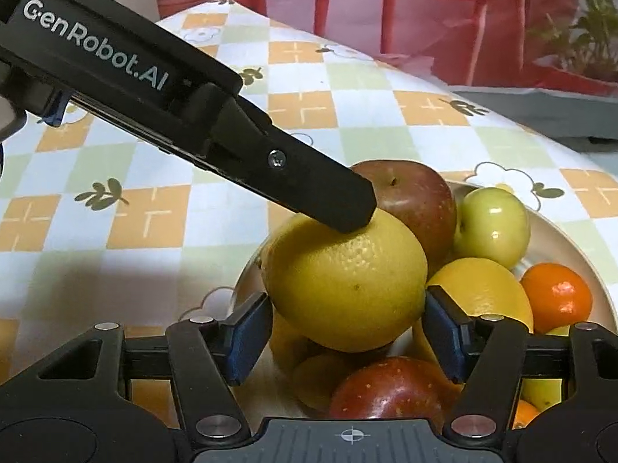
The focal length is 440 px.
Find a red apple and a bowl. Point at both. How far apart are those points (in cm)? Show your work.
Red apple: pixel (410, 191), depth: about 20.5 cm
Bowl: pixel (265, 395), depth: about 18.2 cm
Gap across the image: about 11.6 cm
Depth gap = 20.5 - 18.2 = 2.3 cm
Distance = sqrt(gap across the image^2 + depth gap^2) = sqrt(11.6^2 + 2.3^2) = 11.8 cm
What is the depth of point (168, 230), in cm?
26.4
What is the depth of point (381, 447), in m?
0.05
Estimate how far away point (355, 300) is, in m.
0.12
